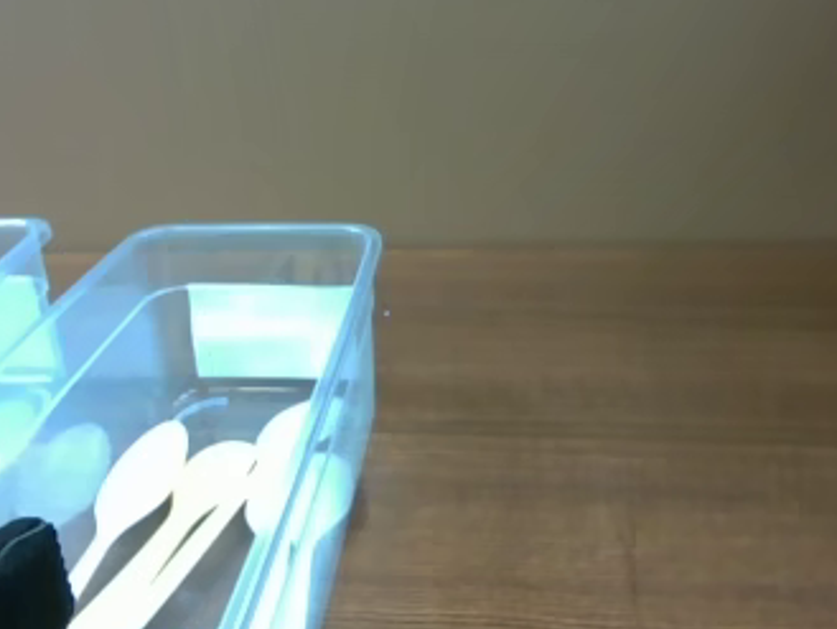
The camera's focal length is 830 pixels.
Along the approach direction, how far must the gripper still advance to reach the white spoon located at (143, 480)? Estimated 241 mm.
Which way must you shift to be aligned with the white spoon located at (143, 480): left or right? Left.
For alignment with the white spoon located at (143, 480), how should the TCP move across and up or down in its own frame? Shift 155 mm to the left and 187 mm down.
